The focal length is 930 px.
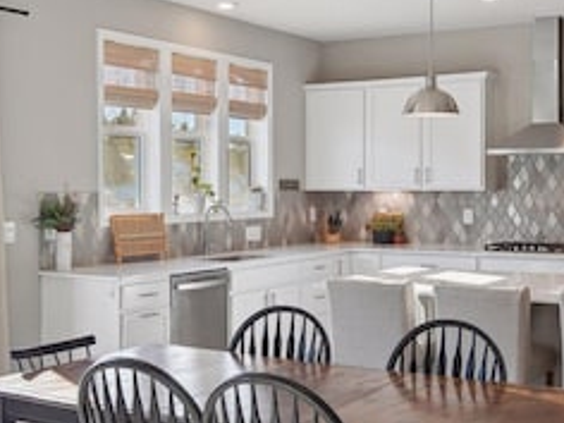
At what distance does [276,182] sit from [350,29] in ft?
4.67

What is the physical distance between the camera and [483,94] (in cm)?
731

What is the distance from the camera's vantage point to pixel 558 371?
4866 millimetres

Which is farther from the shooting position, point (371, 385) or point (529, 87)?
point (529, 87)

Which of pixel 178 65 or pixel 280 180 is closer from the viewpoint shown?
pixel 178 65

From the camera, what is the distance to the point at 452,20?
730 centimetres

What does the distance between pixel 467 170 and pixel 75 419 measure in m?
5.01

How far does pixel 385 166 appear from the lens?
25.5 feet

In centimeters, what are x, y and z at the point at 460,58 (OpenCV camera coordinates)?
(149, -128, 771)

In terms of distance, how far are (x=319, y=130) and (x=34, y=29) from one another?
3152mm

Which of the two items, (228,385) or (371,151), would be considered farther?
(371,151)

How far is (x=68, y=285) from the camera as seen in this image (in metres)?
5.39

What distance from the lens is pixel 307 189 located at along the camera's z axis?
8.18 m

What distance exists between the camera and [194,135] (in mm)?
6972

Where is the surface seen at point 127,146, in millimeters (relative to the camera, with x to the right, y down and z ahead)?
(-1056, -447, 6407)

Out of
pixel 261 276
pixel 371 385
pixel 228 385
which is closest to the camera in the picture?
pixel 228 385

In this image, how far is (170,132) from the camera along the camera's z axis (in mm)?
6581

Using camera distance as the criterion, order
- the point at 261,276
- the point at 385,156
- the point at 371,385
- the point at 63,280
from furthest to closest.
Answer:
the point at 385,156
the point at 261,276
the point at 63,280
the point at 371,385

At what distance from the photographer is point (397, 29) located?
7764 millimetres

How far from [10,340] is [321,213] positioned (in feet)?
11.9

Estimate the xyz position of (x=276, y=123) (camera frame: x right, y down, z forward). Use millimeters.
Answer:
(-46, -743, 7757)

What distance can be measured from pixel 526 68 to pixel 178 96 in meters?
2.83

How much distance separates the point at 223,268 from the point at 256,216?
1.46 metres
